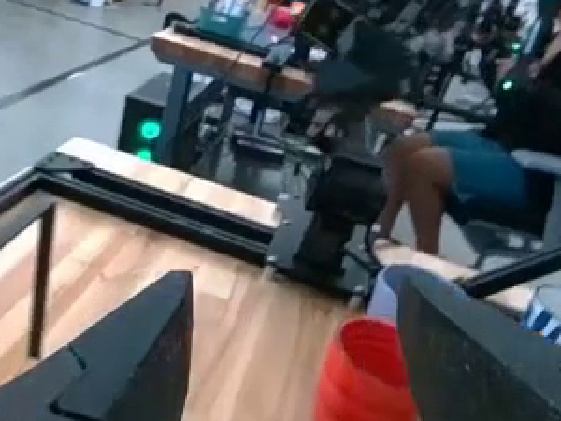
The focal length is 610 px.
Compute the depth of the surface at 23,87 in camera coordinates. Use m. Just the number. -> 3.64
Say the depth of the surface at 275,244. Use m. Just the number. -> 0.76
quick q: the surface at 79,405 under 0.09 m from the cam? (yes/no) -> yes
